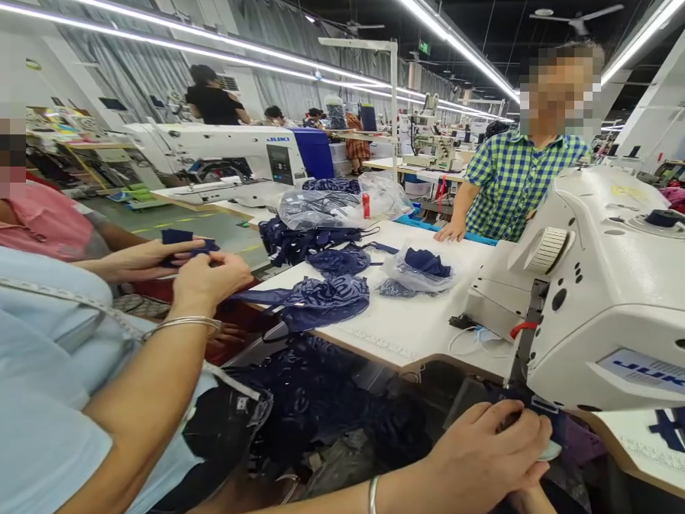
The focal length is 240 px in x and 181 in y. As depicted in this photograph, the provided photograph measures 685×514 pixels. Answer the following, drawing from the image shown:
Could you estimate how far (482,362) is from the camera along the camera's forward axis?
37.9 centimetres

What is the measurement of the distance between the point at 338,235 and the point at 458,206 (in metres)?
0.46

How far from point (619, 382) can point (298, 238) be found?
32.33 inches

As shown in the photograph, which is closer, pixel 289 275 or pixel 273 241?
pixel 289 275

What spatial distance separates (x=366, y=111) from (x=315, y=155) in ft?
1.25

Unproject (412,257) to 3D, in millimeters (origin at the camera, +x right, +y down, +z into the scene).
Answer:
(183, -1, 624)

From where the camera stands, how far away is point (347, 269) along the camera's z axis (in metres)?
0.67

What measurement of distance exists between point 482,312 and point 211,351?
2.593ft

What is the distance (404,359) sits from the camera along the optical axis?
424 millimetres

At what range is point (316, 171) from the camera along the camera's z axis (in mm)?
1249

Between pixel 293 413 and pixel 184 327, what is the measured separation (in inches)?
18.86

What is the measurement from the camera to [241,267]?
43.2cm

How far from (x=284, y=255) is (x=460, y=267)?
572 mm

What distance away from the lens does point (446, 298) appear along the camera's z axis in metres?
0.52

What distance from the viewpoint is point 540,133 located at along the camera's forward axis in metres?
0.65

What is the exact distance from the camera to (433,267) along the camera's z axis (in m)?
0.59

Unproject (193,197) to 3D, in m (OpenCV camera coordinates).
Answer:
(-0.478, -0.273, 1.070)

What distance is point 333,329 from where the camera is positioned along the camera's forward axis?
1.693 ft

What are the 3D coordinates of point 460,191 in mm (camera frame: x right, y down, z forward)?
(446, -343, 854)
